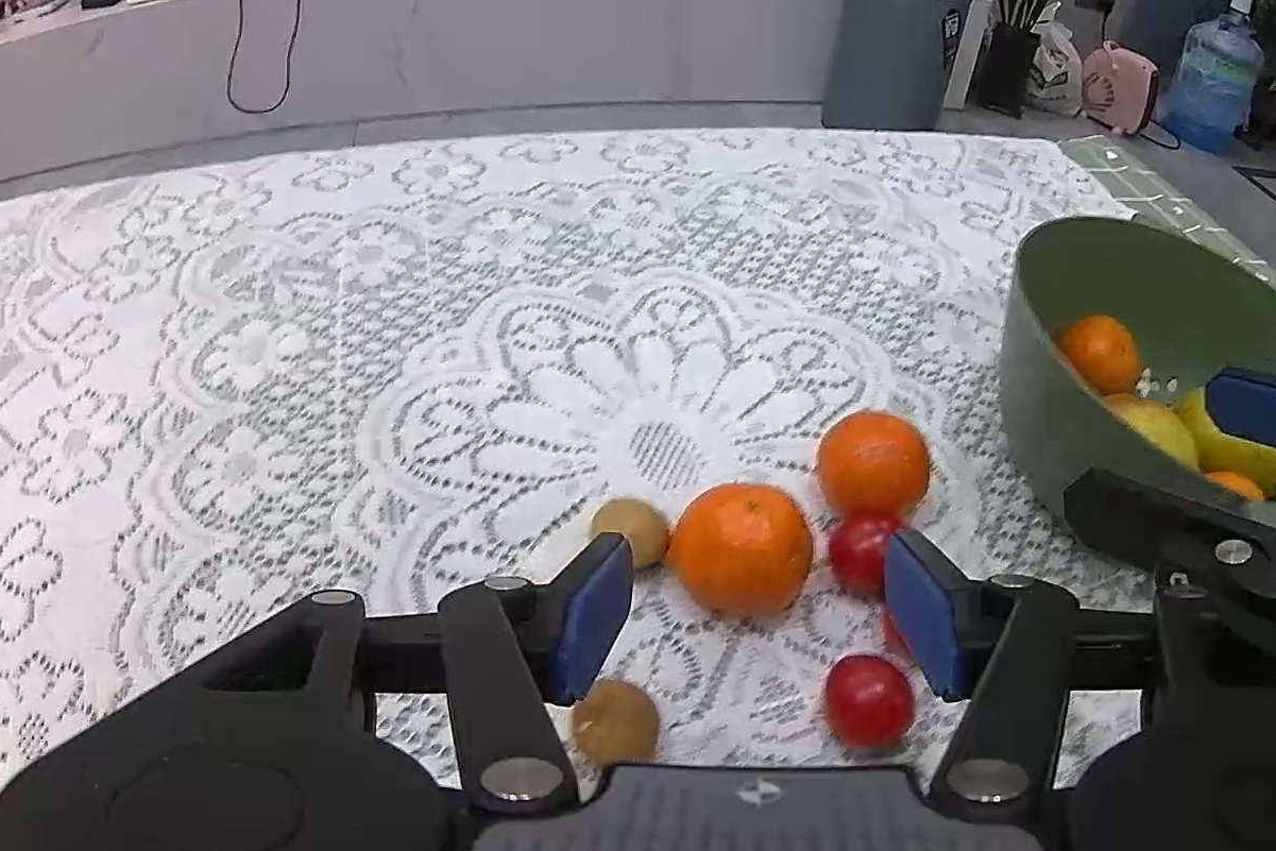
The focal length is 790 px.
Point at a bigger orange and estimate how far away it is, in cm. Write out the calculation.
Location: (738, 554)
Endpoints: (672, 535), (810, 562)
Apparent size = sqrt((810 - 672)^2 + (562 - 535)^2) = 141 px
Actual size ≈ 4.6 cm
Depth = focal length * actual size / apparent size = 790 * 4.6 / 141 = 25.8 cm
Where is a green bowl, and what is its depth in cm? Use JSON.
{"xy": [1198, 315], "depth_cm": 37.8}
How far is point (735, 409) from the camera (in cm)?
34.1
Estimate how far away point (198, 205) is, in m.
0.397
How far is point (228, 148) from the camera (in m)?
1.243
